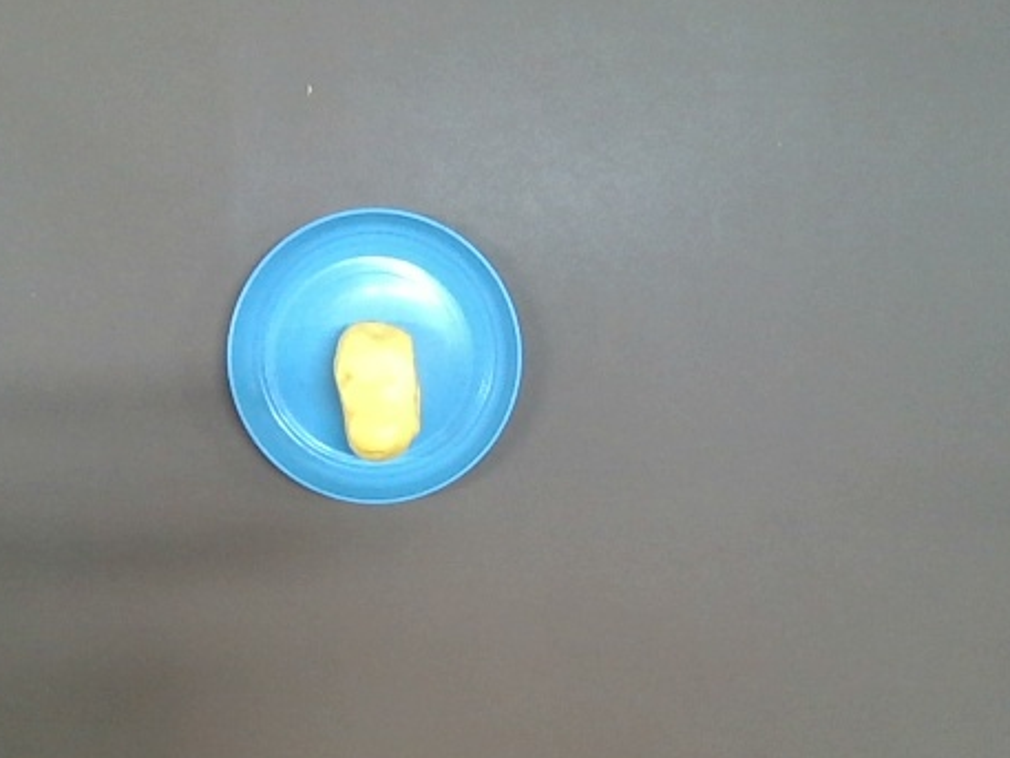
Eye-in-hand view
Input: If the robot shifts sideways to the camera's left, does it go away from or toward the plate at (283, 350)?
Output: Toward.
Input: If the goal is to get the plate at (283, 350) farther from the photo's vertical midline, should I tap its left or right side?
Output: Right.
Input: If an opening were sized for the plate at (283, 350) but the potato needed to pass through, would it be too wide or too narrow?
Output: Too wide.
